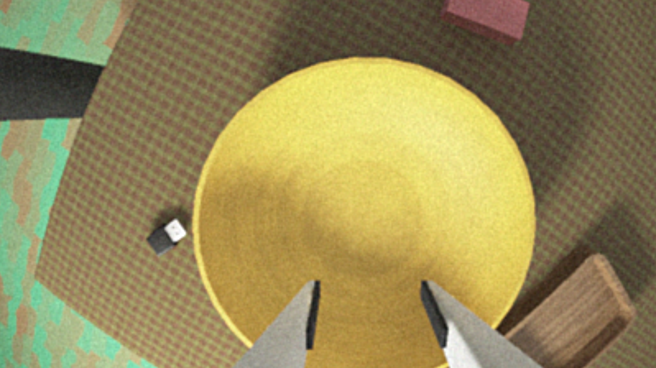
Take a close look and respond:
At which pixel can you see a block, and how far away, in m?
[484, 10], 0.216 m

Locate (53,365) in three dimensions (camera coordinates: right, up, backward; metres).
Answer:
(-0.911, -0.586, -1.005)

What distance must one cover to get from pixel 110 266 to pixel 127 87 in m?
0.137

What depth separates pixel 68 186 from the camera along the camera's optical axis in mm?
268

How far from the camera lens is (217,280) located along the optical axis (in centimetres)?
22.6

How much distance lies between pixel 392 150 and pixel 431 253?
7.4cm

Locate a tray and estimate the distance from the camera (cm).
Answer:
[571,316], 26.2 cm

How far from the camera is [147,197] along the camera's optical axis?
26.6 cm

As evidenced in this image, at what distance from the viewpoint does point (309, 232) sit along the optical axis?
0.853 feet

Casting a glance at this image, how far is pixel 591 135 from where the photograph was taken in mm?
244

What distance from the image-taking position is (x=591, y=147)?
24.5cm

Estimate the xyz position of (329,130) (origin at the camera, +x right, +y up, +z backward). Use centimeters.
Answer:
(0.1, 3.3, -24.3)

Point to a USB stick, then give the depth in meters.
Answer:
(166, 237), 0.261 meters

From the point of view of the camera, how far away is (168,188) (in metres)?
0.264

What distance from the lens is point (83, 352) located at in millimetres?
985

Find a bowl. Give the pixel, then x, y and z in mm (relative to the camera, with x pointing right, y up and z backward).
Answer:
(364, 214), at (23, -20, -256)

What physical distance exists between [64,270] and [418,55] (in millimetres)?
320

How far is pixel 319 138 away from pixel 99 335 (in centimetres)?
108.4
